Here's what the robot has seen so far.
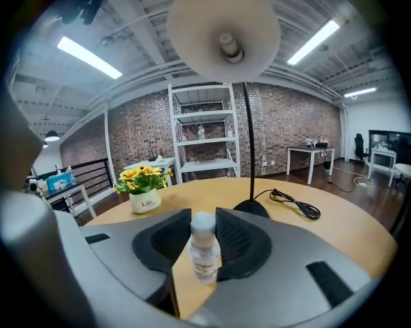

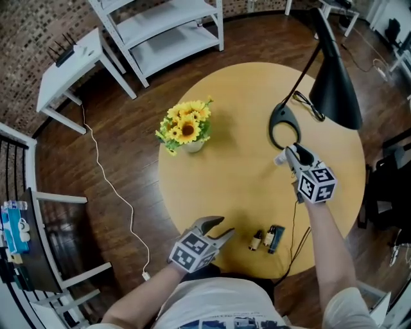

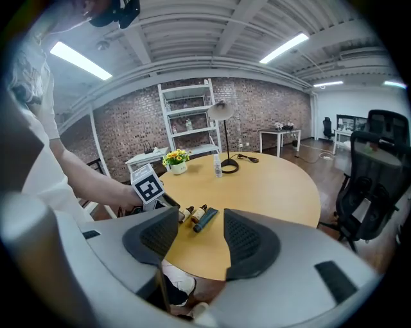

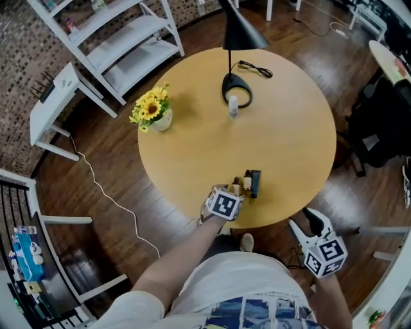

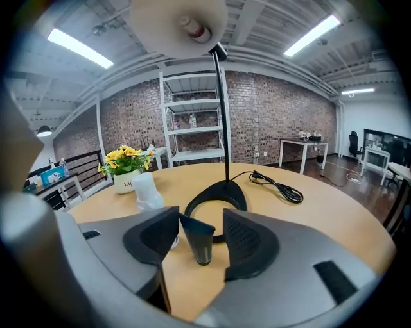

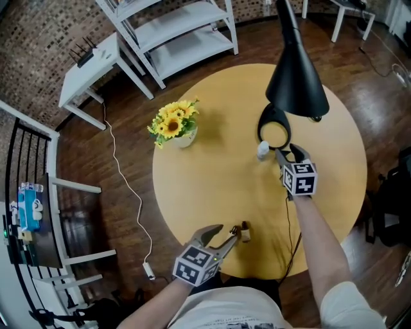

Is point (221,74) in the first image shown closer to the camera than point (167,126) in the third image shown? yes
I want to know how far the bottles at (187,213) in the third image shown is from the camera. 33 cm
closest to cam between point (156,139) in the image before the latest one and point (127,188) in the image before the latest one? point (127,188) in the image before the latest one
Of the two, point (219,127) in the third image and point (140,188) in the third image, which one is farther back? point (219,127) in the third image
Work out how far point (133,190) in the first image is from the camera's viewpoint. 32 cm
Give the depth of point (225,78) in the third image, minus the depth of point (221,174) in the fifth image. 177 cm
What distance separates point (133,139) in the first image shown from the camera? 212 cm
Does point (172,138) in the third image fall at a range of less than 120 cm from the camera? no
